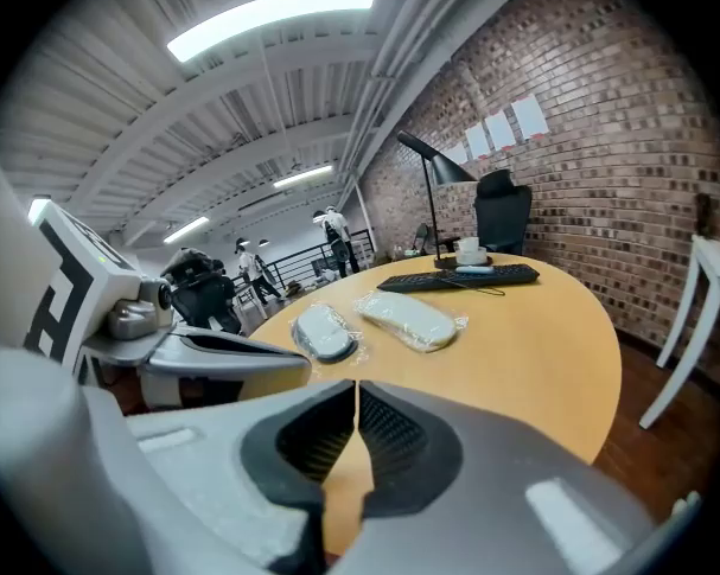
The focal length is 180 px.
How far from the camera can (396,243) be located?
12.713 feet

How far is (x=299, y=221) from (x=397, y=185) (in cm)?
308.9

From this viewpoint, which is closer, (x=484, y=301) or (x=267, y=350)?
(x=267, y=350)

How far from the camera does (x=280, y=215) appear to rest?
4.70 meters

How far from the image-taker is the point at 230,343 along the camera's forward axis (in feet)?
0.37

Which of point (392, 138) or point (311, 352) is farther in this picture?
point (392, 138)

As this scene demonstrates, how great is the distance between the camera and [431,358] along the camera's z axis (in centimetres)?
26.0

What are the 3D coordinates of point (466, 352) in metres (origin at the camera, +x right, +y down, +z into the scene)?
(0.165, 0.100, 0.244)

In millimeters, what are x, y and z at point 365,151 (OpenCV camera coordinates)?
(142, -3046, 3460)

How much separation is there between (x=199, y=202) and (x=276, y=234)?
2188 millimetres

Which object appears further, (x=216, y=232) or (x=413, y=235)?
(x=216, y=232)

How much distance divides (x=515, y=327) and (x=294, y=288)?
4.58 m

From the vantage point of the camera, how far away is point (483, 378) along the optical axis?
19.2cm

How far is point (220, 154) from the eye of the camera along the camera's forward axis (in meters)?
2.12

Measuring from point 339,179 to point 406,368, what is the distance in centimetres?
565.5

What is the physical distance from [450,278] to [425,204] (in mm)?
2420

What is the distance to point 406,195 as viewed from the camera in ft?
9.21

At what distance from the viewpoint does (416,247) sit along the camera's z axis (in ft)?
9.92

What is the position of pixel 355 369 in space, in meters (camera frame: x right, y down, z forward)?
(-0.008, 0.141, 0.290)

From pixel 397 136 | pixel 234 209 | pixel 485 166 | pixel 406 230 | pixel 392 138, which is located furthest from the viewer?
pixel 234 209

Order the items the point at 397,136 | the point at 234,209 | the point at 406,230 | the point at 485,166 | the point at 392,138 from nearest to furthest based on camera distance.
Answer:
the point at 397,136 < the point at 485,166 < the point at 392,138 < the point at 406,230 < the point at 234,209

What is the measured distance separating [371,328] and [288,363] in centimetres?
29.9

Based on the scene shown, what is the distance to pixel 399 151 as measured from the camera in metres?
2.45
